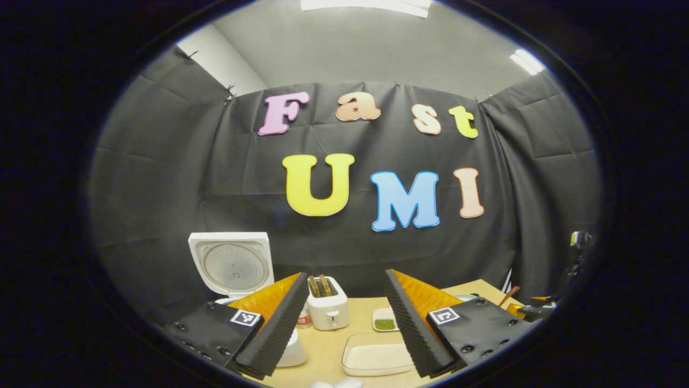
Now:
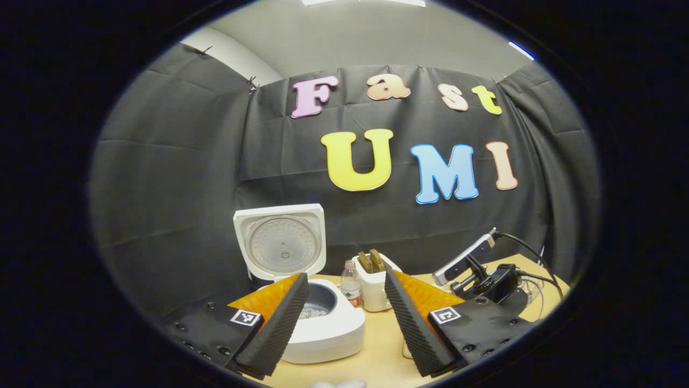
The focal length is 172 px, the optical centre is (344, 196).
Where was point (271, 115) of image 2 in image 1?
[239, 130]
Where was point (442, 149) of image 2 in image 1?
[404, 176]
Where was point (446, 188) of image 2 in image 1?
[404, 217]
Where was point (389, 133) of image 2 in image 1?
[351, 159]
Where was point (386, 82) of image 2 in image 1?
[357, 101]
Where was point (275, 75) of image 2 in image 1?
[258, 84]
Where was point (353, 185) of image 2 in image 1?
[310, 210]
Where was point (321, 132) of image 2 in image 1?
[284, 152]
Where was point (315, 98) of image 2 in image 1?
[284, 115]
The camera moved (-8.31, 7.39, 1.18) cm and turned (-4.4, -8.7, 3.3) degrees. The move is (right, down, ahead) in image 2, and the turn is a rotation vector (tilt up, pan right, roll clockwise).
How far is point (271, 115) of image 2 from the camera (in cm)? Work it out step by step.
In image 1: (239, 130)
Lens distortion: too large to triangulate
Estimated depth ~ 89.4 cm
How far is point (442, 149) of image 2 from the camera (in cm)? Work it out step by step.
In image 1: (404, 176)
Lens distortion: too large to triangulate
Estimated depth ~ 75.6 cm
